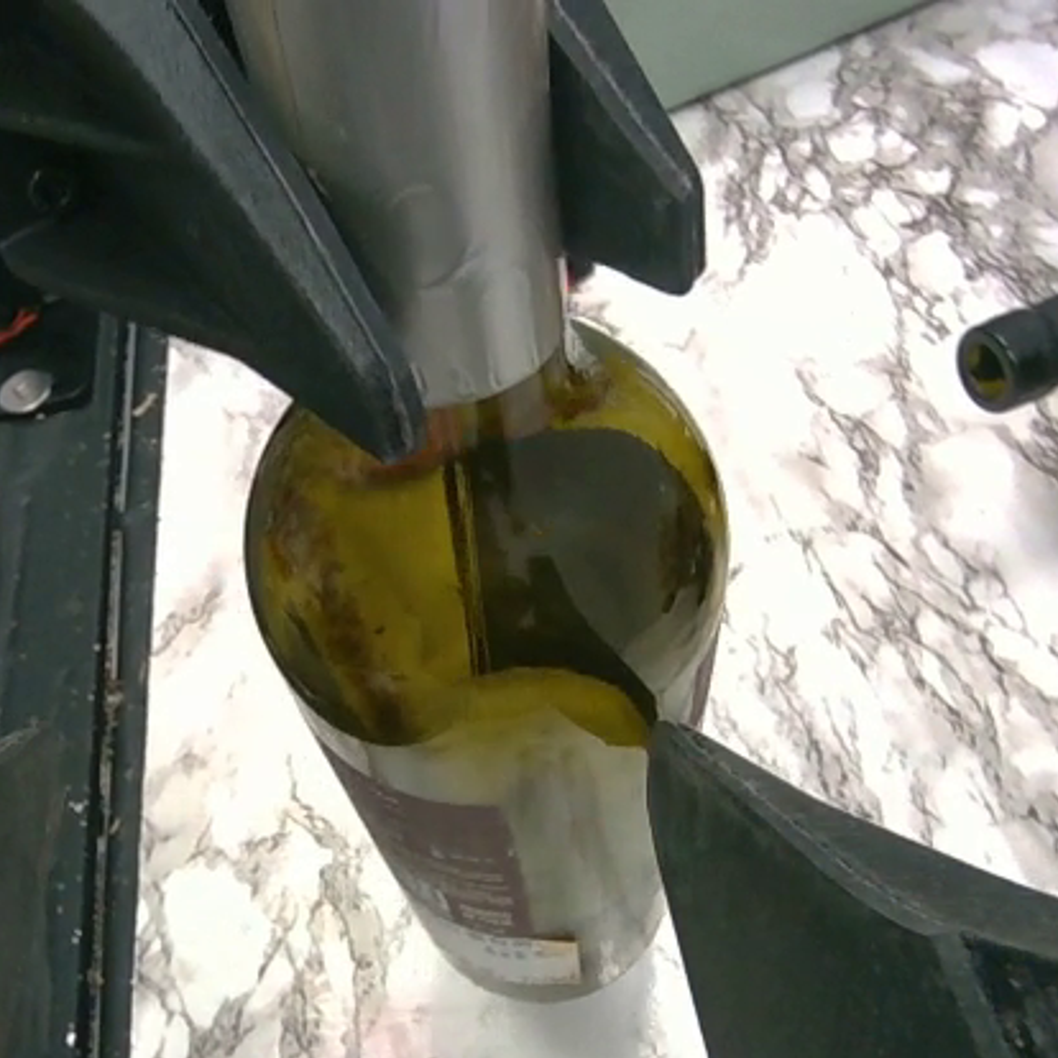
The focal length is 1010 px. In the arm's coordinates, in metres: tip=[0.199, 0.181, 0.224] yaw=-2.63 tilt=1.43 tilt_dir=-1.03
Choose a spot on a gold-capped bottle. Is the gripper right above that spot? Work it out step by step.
Gold-capped bottle: at (486, 612)
Where the gripper would land: (349, 752)
Error right in the image: about 0.024 m
Error up in the image: about 0.004 m
Image right, in the arm's axes = (cos(yaw), sin(yaw)) = (cos(-2.63), sin(-2.63)) = (-0.872, -0.490)
Image up, in the arm's axes = (-sin(yaw), cos(yaw)) = (0.490, -0.872)
Move = error right * image right + error up * image up = 0.024 * (-0.872, -0.490) + 0.004 * (0.490, -0.872) = (-0.019, -0.015) m
Goal = tip + move = (0.199, 0.181) + (-0.019, -0.015) = (0.180, 0.166) m
Length of the move = sqrt((-0.019)^2 + (-0.015)^2) = 0.024 m
Lined up (within 0.02 m)? 0.024 >= 0.02, so no
